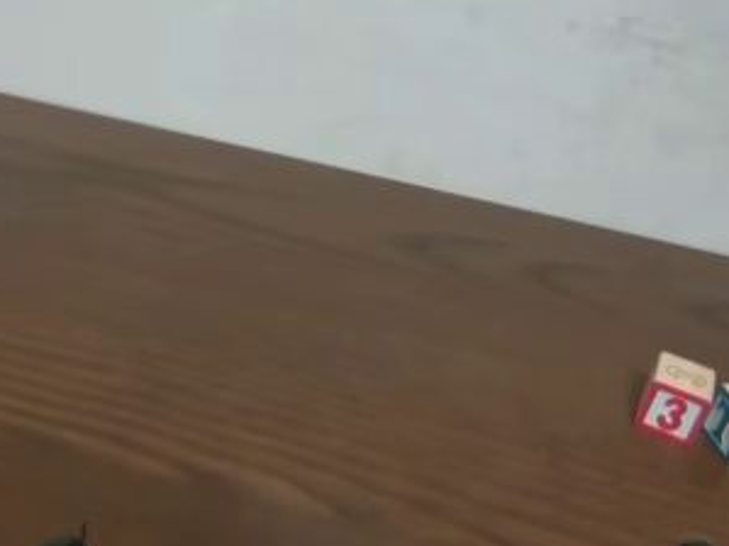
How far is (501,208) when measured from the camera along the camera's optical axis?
60.7cm

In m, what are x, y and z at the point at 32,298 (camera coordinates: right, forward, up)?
(-0.171, 0.411, -0.013)

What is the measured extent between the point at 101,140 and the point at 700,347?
444mm

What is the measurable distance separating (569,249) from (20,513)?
0.40m

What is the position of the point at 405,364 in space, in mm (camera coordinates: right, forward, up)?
(22, 415, -48)

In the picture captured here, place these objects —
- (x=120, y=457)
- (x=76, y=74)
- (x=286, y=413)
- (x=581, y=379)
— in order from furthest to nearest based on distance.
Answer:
(x=76, y=74)
(x=581, y=379)
(x=286, y=413)
(x=120, y=457)

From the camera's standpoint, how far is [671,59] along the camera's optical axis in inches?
21.47

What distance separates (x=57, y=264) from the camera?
1.459ft

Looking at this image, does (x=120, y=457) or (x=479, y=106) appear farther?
(x=479, y=106)

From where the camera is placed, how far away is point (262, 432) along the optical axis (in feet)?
1.16

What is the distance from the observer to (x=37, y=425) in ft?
1.09

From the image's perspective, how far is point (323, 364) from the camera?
1.325ft

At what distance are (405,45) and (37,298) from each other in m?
0.31

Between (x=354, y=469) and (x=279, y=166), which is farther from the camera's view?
(x=279, y=166)

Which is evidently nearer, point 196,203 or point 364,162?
point 196,203

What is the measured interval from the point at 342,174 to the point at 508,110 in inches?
5.23

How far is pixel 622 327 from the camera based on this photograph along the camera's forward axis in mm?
484

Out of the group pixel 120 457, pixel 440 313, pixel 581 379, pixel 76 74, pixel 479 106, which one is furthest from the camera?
pixel 76 74

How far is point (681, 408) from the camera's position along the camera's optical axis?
0.39 m

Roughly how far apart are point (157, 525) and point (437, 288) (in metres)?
0.24

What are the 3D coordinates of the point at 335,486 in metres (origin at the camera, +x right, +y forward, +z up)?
(-0.012, 0.332, -0.090)

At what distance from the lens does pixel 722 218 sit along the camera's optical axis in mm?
591

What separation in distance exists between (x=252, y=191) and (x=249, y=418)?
23.9 cm
